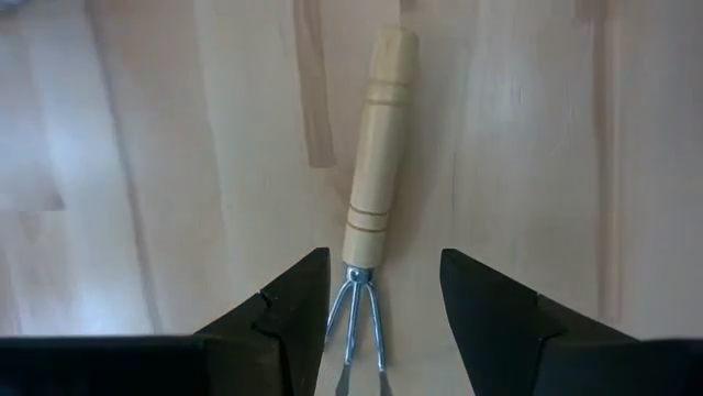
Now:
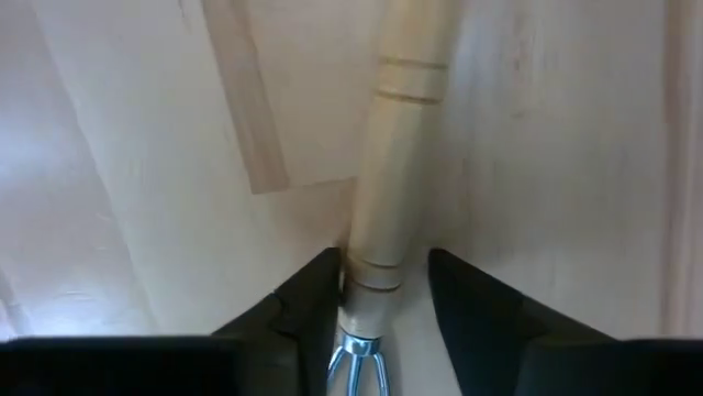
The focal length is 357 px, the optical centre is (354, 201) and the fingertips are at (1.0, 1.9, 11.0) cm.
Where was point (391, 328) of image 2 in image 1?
[383, 268]
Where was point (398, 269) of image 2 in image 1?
[384, 216]
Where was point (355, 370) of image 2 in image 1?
[355, 295]
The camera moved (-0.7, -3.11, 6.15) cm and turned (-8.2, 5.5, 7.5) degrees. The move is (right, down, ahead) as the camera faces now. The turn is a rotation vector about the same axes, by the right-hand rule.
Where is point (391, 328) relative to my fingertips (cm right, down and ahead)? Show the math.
In image 1: (383, 268)
Lens distortion: small
Corrected for the turn = (383, 268) rotated by (8.2, -5.5, -7.5) degrees = (354, 214)
Parallax in y = 214 − 328 = -114 px
Pixels from centre = 214 − 201 = 13 px
Depth = (focal length × move down − pixels from centre × move ahead) ÷ parallax = (357 × (-3.11) − 13 × 6.15) ÷ (-114) = (-1110.27 − 79.95) ÷ (-114) = -1190.22 ÷ (-114) = 10.4 cm
Right of the camera = (x − centre x) × depth ÷ focal length = (391 − 354) × 10.4 ÷ 357 = 1.1 cm
Down from the camera = (y − centre y) × depth ÷ focal length = (328 − 201) × 10.4 ÷ 357 = 3.7 cm
Offset = (right, down, depth) − fingertips = (1.1, 3.7, 10.4) − (1.0, 1.9, 11.0) = (0.1, 1.8, -0.6) cm
Would the fingertips close on that exact spot? maybe
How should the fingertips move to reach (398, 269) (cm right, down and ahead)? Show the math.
In image 1: (384, 216)
Lens distortion: small
Corrected for the turn = (384, 216) rotated by (8.2, -5.5, -7.5) degrees = (348, 163)
Parallax in y = 163 − 269 = -106 px
Pixels from centre = 163 − 201 = -38 px
Depth = (focal length × move down − pixels from centre × move ahead) ÷ parallax = (357 × (-3.11) − (-38) × 6.15) ÷ (-106) = (-1110.27 − (-233.7)) ÷ (-106) = -876.57 ÷ (-106) = 8.3 cm
Right of the camera = (x − centre x) × depth ÷ focal length = (398 − 354) × 8.3 ÷ 357 = 1.0 cm
Down from the camera = (y − centre y) × depth ÷ focal length = (269 − 201) × 8.3 ÷ 357 = 1.6 cm
Offset = (right, down, depth) − fingertips = (1.0, 1.6, 8.3) − (1.0, 1.9, 11.0) = (0.0, -0.3, -2.7) cm
Would the fingertips close on that exact spot? maybe
